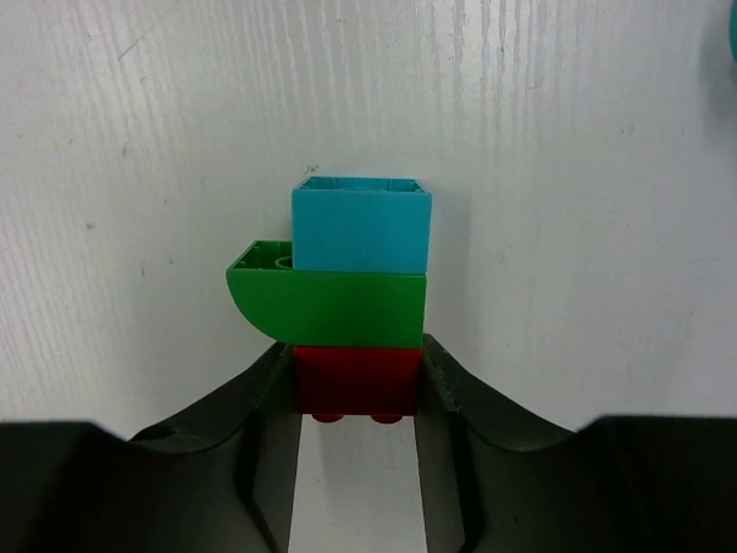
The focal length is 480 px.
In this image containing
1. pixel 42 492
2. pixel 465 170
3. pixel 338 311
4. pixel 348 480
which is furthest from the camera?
pixel 348 480

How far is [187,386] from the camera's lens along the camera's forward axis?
0.508 ft

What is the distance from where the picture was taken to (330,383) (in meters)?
0.121

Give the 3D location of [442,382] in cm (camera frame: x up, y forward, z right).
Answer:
(-2.2, 9.9, 1.5)

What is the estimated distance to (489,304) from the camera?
0.483ft

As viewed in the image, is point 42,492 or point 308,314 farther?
point 308,314

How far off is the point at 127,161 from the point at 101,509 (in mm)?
116

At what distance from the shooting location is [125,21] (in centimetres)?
12.3

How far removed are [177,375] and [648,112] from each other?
0.159 meters

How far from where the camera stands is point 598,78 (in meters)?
0.128

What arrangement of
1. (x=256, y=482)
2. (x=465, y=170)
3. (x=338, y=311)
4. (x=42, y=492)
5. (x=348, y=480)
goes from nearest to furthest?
(x=42, y=492) < (x=256, y=482) < (x=338, y=311) < (x=465, y=170) < (x=348, y=480)

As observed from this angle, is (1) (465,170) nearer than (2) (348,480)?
Yes

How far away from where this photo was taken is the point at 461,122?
0.132 metres

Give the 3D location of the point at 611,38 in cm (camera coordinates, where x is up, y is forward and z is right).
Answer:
(6.2, 12.6, 6.4)

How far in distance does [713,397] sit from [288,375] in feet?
0.456

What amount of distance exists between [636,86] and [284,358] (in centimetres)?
11.7

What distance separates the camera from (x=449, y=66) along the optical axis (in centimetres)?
12.7

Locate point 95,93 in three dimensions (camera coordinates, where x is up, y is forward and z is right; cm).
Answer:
(5.0, 12.8, -7.5)

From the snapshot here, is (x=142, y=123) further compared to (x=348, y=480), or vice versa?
(x=348, y=480)

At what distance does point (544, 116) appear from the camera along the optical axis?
13.1 cm

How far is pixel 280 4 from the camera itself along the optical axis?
12.2 centimetres

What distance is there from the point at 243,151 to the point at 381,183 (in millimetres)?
40

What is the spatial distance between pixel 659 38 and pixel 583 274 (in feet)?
0.214
